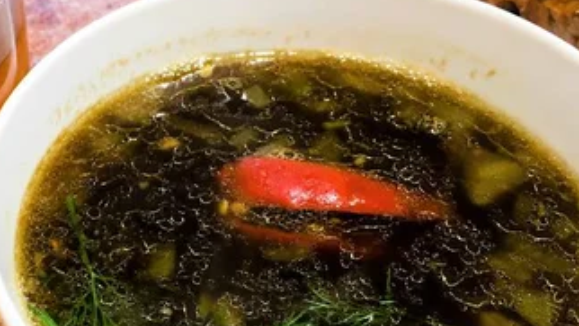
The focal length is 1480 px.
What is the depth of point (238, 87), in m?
0.34
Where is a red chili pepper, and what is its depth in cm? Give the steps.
Position in the image: (322, 190)
Edges: (218, 175), (452, 209)
Size in the image = sqrt((452 - 218)^2 + (209 - 175)^2) = 236 px
True size ≈ 5.0 cm
Distance = focal length * true size / size in the image = 1480 * 5.0 / 236 = 31.4 cm
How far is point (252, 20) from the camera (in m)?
0.33
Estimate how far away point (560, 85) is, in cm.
31.0
